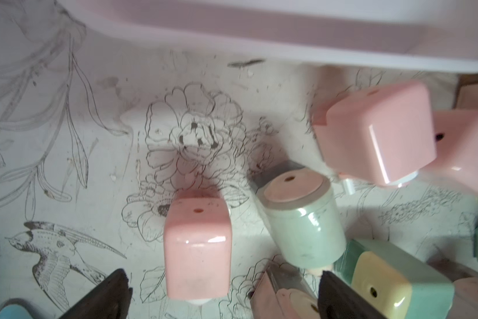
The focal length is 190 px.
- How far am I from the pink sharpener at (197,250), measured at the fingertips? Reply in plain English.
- Roughly 0.057 m.
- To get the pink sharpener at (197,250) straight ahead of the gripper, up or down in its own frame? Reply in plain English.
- Shift down.
